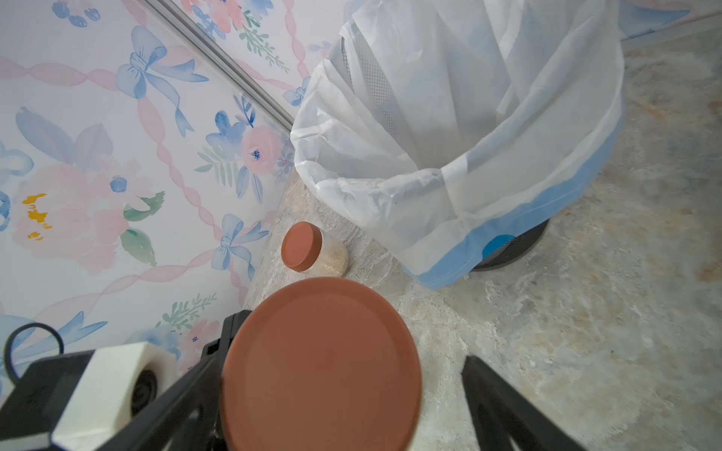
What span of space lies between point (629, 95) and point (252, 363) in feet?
1.71

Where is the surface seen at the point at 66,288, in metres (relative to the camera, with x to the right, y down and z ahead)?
(-0.506, 0.106, 0.458)

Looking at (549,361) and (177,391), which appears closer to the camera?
(177,391)

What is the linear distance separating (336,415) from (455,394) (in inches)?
12.82

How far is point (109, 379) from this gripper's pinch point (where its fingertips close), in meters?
0.09

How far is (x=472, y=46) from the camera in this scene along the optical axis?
0.828 ft

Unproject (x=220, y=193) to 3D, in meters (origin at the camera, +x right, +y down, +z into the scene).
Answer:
(-0.331, -0.080, 0.672)

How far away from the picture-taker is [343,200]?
0.19 metres

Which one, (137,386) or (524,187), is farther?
(524,187)

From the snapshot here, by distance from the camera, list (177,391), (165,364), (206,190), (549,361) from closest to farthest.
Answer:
(177,391), (165,364), (549,361), (206,190)

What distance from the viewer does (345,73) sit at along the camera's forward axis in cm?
29.3

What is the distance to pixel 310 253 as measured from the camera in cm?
43.1

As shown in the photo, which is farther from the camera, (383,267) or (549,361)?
(383,267)

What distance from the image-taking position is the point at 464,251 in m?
0.20

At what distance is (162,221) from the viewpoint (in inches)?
22.48

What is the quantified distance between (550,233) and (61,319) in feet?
2.64

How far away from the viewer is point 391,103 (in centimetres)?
31.6

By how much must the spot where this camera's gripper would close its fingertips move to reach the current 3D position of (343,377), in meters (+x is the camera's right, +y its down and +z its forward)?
(-0.001, -0.002, -0.007)

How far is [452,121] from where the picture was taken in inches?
12.97

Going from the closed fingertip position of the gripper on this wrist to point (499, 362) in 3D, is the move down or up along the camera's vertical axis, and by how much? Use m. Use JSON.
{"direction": "down", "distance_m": 0.109}

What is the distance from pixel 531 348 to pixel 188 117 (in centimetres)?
77.2

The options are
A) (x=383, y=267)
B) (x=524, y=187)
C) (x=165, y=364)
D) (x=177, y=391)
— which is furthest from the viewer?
(x=383, y=267)

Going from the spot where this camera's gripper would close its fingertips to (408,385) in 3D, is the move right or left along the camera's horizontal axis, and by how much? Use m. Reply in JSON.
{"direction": "right", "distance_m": 0.021}

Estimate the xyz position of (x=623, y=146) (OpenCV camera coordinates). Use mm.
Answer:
(352, -94, 319)

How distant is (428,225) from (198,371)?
0.15 m

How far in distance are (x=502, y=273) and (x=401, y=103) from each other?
253mm

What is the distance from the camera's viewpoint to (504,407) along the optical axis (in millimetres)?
72
